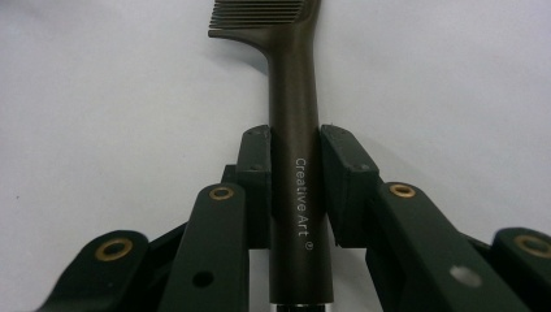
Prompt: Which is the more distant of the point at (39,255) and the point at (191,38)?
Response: The point at (191,38).

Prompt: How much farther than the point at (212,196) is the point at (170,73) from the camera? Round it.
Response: ~6 centimeters.

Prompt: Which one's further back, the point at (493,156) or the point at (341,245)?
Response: The point at (493,156).

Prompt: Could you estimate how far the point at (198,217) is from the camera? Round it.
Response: ~6 centimeters.

